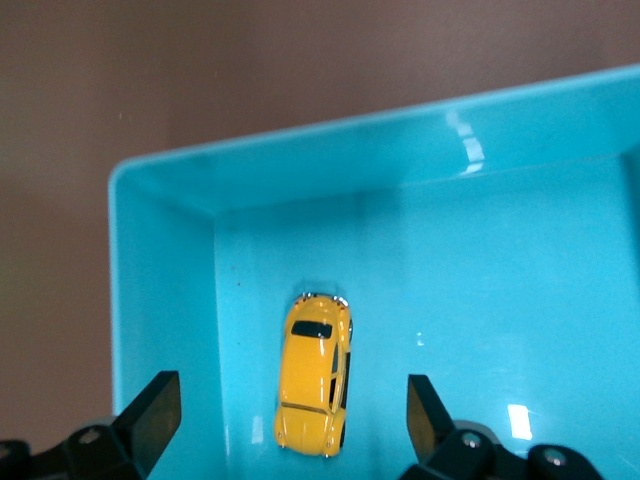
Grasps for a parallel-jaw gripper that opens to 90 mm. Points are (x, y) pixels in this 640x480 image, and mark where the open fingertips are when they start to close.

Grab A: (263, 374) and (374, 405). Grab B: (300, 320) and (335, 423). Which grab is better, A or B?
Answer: A

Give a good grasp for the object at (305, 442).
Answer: [[273, 363], [364, 375]]

